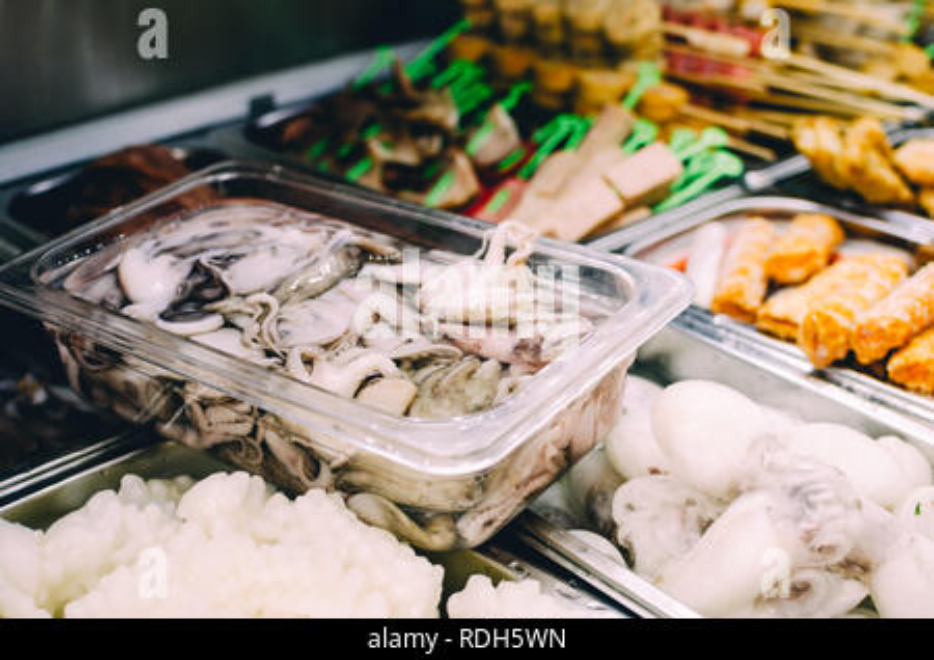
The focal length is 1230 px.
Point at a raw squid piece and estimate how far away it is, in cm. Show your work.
Pixel: (862, 459)
Edge pixels: (793, 430), (924, 484)
Apparent span = √((924 - 793)² + (484 - 430)²) = 142 px
Actual span ≈ 5.7 cm
Depth = focal length · actual span / apparent span = 1230 · 5.7 / 142 = 49.4 cm
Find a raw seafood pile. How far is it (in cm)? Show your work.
Pixel: (343, 353)
Edge pixels: (48, 279), (613, 416)
Apparent span = √((613 - 48)² + (416 - 279)²) = 581 px
Actual span ≈ 23.2 cm
Depth = focal length · actual span / apparent span = 1230 · 23.2 / 581 = 49.1 cm
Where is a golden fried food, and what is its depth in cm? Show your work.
Pixel: (804, 297)
Edge pixels: (760, 328), (858, 262)
Apparent span = √((858 - 760)² + (328 - 262)²) = 118 px
Actual span ≈ 5.8 cm
Depth = focal length · actual span / apparent span = 1230 · 5.8 / 118 = 60.5 cm
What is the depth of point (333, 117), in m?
0.809
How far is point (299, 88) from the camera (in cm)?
87.4
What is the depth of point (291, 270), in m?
0.527
